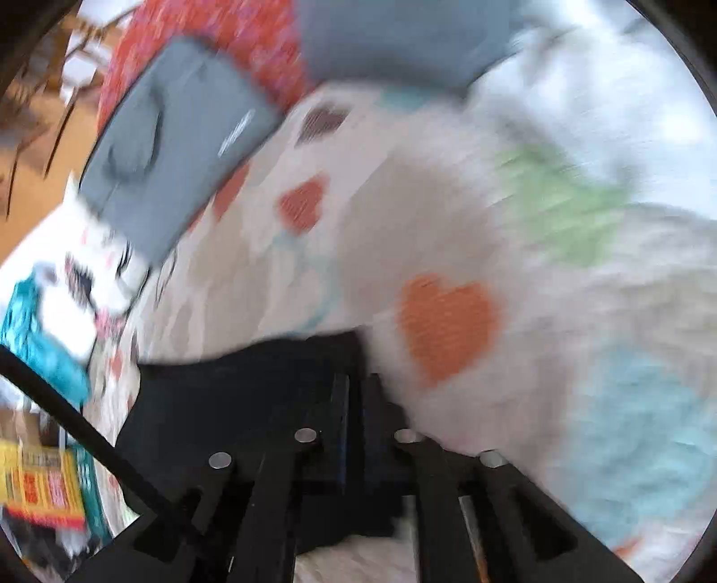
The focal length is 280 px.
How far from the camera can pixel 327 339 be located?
7.16 inches

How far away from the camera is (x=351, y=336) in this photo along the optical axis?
6.86 inches

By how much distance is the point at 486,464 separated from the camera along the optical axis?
0.211 ft

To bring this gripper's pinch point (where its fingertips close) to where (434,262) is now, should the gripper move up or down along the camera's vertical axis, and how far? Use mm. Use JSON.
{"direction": "up", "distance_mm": 65}

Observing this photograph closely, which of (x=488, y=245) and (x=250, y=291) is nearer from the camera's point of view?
(x=488, y=245)

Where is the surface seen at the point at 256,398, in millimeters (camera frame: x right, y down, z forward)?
(-70, 64, 183)

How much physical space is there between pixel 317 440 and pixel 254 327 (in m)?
0.172

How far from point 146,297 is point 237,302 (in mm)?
390

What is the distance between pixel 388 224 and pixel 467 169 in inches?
2.83

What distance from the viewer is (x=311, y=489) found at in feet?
0.206

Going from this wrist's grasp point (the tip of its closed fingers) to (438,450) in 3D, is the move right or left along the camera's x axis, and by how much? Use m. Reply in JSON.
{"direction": "right", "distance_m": 0.023}

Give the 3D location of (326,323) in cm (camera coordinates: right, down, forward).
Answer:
(-1.9, 1.0, 18.9)

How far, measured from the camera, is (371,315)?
17.3cm

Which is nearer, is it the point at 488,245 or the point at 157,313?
the point at 488,245

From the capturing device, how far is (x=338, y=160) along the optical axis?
9.55 inches

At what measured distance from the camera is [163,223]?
0.395 metres

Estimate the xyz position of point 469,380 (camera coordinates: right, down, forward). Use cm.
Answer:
(5.7, 3.5, 12.6)

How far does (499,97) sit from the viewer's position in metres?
0.121

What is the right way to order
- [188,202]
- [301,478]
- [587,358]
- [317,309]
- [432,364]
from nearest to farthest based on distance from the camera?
[301,478]
[587,358]
[432,364]
[317,309]
[188,202]

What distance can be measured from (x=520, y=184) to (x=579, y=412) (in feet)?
0.445

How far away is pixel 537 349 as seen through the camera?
0.361 ft

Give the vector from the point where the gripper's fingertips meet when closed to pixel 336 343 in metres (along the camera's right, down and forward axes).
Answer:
(-0.012, -0.014, 0.048)

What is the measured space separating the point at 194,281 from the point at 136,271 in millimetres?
284

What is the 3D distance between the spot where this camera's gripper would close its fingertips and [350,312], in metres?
0.063

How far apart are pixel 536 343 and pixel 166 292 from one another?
494mm

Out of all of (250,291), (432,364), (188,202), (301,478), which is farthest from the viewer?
(188,202)

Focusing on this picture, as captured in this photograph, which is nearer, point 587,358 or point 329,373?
point 587,358
